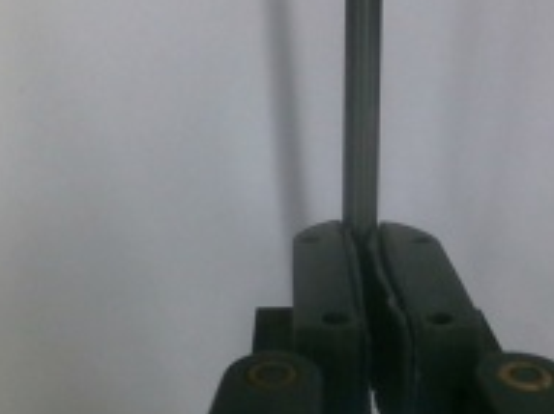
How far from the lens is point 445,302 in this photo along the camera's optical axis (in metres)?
0.08

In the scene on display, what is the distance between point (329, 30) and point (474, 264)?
66 mm

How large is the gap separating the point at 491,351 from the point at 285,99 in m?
0.09

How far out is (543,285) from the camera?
0.14 meters

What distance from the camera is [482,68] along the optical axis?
152 mm

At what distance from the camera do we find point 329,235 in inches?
4.21

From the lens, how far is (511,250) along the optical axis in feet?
0.47

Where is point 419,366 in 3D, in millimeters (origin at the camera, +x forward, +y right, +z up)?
(73, 17, -19)

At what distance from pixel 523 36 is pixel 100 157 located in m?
0.11

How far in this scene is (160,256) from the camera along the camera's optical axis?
0.14 m

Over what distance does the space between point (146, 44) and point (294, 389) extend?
0.362 ft

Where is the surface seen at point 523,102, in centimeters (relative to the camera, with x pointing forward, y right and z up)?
(15.0, 6.0, 2.5)

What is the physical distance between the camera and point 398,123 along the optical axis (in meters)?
0.15

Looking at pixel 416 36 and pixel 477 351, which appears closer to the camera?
pixel 477 351

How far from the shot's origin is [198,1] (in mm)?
158

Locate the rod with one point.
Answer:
(358, 65)

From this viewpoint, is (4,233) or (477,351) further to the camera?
(4,233)

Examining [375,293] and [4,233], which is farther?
[4,233]
